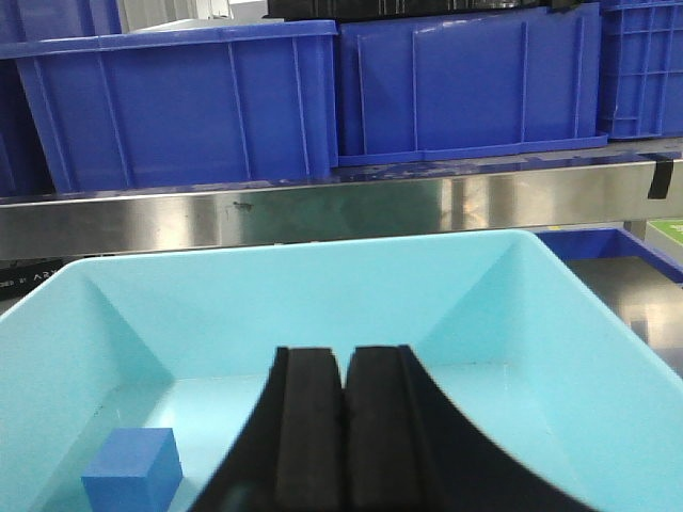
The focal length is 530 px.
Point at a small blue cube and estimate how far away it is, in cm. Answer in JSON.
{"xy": [132, 469], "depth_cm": 25.8}
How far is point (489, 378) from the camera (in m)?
0.367
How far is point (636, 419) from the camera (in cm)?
23.3
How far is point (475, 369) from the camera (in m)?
0.377
